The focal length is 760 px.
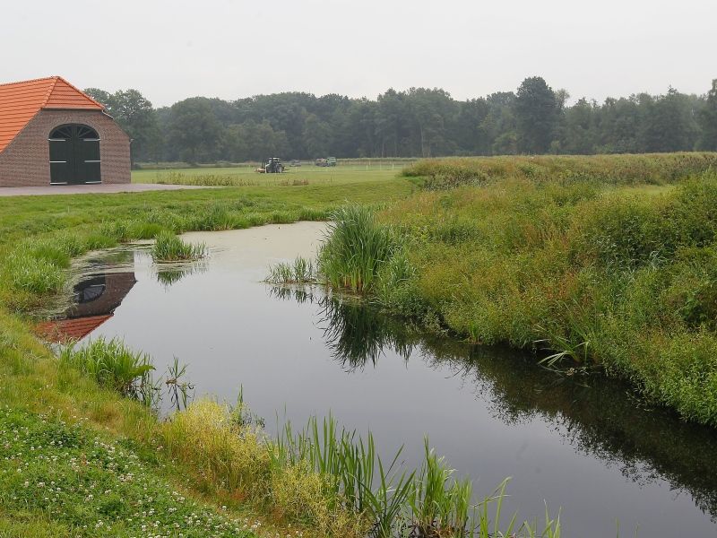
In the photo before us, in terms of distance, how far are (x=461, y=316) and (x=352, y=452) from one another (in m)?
4.95

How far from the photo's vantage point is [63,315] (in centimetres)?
1172

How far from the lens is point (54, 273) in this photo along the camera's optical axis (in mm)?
13164

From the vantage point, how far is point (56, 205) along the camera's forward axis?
77.6 feet

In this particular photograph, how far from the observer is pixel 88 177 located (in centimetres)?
3325

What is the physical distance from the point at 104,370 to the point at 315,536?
3.93 meters

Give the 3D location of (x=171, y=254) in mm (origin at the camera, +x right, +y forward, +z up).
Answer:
(-4147, 16797, 328)

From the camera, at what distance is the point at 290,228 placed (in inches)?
869

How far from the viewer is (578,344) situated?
9359mm

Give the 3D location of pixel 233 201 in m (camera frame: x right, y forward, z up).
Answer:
(-4.31, 26.11, 2.33)

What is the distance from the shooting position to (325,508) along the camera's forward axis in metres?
5.39

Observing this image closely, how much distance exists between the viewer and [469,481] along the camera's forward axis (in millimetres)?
5816

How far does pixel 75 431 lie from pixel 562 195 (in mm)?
11754

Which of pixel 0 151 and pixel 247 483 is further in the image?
pixel 0 151

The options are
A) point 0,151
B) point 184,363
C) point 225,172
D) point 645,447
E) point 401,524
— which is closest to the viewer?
point 401,524

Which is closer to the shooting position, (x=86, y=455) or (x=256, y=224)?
(x=86, y=455)

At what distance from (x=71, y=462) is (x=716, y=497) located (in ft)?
16.7

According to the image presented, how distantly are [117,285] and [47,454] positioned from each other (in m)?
8.92

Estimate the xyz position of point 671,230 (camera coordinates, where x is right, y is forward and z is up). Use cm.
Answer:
(442, 1067, 54)

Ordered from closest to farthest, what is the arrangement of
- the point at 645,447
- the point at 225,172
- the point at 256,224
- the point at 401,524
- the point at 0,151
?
the point at 401,524 → the point at 645,447 → the point at 256,224 → the point at 0,151 → the point at 225,172

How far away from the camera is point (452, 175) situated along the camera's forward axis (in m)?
33.8

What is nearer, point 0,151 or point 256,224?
point 256,224

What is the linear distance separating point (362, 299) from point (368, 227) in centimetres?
145
